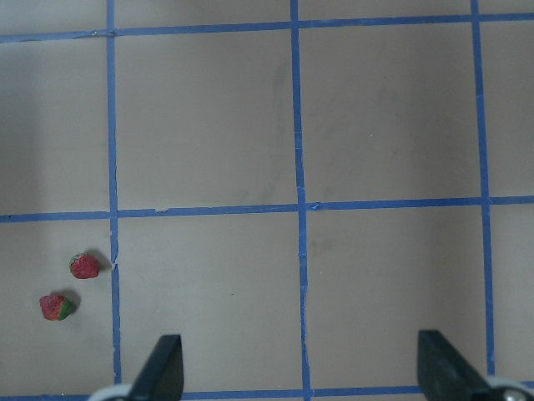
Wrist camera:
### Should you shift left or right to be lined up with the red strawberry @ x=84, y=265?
left

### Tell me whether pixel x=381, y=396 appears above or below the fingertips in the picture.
below

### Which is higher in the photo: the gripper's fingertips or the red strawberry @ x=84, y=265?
the red strawberry @ x=84, y=265

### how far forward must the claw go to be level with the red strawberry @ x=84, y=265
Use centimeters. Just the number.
30.5

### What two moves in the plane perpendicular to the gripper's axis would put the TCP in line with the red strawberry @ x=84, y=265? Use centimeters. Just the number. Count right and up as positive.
[-23.9, -5.2]

